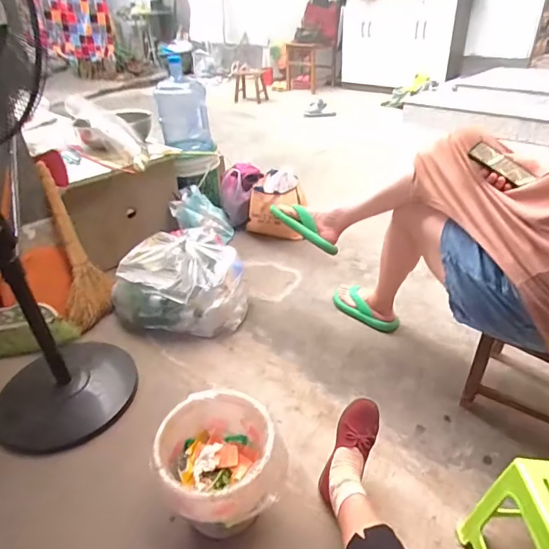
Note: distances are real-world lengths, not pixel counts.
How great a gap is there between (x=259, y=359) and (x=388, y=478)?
0.528 meters

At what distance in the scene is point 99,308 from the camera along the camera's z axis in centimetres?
154.8

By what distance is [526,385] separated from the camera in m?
1.177

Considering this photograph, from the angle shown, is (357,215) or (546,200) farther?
(357,215)

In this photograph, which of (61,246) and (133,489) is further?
(61,246)

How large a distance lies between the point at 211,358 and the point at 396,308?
0.678m

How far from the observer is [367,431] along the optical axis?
906 mm

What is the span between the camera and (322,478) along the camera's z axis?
0.925 metres

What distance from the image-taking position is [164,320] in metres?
1.388

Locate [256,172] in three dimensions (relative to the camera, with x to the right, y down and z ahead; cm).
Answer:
(-8.6, -47.7, 194.3)

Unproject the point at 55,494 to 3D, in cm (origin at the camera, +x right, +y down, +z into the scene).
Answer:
(-59.4, 59.6, 112.2)

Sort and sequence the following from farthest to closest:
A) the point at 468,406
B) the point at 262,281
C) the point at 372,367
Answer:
the point at 262,281, the point at 372,367, the point at 468,406

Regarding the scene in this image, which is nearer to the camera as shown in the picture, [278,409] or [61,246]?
[278,409]

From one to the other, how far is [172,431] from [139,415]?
42.3 cm

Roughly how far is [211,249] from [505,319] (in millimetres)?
957

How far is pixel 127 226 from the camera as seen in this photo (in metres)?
1.777

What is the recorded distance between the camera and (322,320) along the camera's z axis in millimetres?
1482

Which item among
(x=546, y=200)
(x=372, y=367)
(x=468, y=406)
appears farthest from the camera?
(x=372, y=367)

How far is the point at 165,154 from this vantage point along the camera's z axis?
1.733 metres

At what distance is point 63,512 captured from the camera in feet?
3.674

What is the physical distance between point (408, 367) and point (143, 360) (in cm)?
84.7

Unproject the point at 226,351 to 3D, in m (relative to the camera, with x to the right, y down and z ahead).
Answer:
(-0.159, 0.257, 1.377)

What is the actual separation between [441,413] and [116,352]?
1.014 meters
